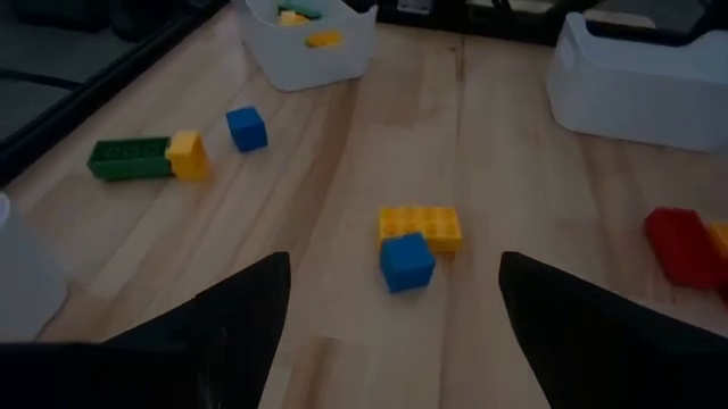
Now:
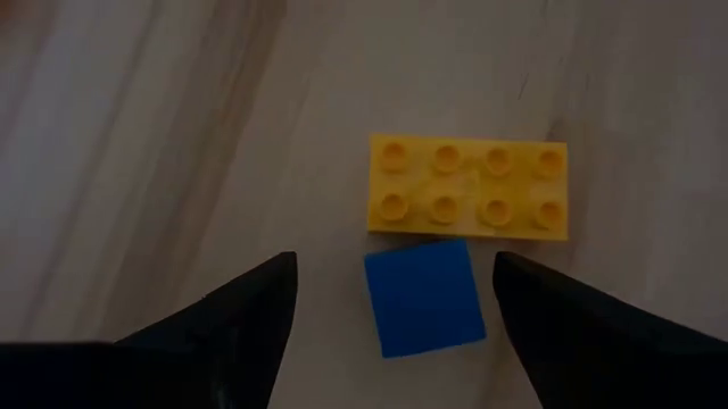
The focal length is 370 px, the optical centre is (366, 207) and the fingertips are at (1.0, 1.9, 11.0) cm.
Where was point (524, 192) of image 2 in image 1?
[441, 221]
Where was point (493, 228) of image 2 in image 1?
[432, 234]
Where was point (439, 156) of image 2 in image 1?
[406, 212]
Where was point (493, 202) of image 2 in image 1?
[429, 224]
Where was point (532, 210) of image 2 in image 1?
[445, 227]
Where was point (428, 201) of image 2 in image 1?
[405, 225]
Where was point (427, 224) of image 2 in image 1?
[405, 233]
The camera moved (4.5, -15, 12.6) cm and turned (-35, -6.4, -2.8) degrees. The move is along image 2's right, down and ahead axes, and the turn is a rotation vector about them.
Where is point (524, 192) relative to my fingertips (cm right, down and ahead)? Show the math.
In image 1: (441, 221)
Lens distortion: small
Without the rotation = (441, 221) rotated by (35, 6.4, 2.8) degrees = (511, -30)
Disparity in y = -30 − 192 = -222 px
Pixels from centre = -30 − 207 = -237 px
Depth = (focal length × move down − pixels from centre × move ahead) / disparity = (370 × (-15) − (-237) × 12.6) / (-222) = (-5550 − (-2986.2)) / (-222) = -2563.8 / (-222) = 11.5 cm
Right of the camera = (x − centre x) × depth / focal length = (524 − 366) × 11.5 / 370 = 4.9 cm
Down from the camera = (y − centre y) × depth / focal length = (192 − 207) × 11.5 / 370 = -0.5 cm
Offset = (right, down, depth) − fingertips = (4.9, -0.5, 11.5) − (1.0, 1.9, 11.0) = (3.9, -2.4, 0.5) cm
Would the fingertips close on that exact spot? no
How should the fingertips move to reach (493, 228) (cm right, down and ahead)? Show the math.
In image 1: (432, 234)
Lens distortion: small
Without the rotation = (432, 234) rotated by (35, 6.4, 2.8) degrees = (496, -12)
Disparity in y = -12 − 228 = -240 px
Pixels from centre = -12 − 207 = -219 px
Depth = (focal length × move down − pixels from centre × move ahead) / disparity = (370 × (-15) − (-219) × 12.6) / (-240) = (-5550 − (-2759.4)) / (-240) = -2790.6 / (-240) = 11.6 cm
Right of the camera = (x − centre x) × depth / focal length = (493 − 366) × 11.6 / 370 = 4.0 cm
Down from the camera = (y − centre y) × depth / focal length = (228 − 207) × 11.6 / 370 = 0.7 cm
Offset = (right, down, depth) − fingertips = (4.0, 0.7, 11.6) − (1.0, 1.9, 11.0) = (3.0, -1.2, 0.6) cm
Would the fingertips close on that exact spot? maybe
